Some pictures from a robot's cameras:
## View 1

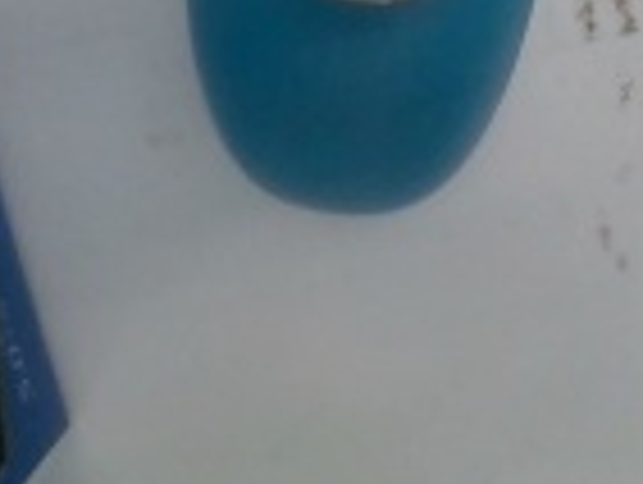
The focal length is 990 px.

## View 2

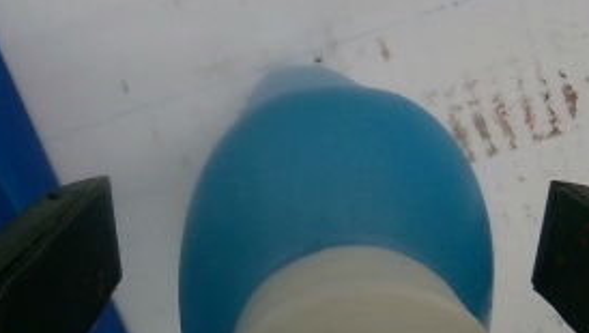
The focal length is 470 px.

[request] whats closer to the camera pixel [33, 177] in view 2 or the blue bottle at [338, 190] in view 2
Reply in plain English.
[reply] the blue bottle at [338, 190] in view 2
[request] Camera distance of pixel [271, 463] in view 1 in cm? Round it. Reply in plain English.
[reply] The depth is 32 centimeters.
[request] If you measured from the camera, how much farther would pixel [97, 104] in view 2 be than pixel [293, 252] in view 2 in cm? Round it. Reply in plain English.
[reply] Roughly 16 centimeters.
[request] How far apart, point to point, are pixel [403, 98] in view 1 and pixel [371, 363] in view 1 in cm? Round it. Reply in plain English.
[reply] Approximately 19 centimeters.
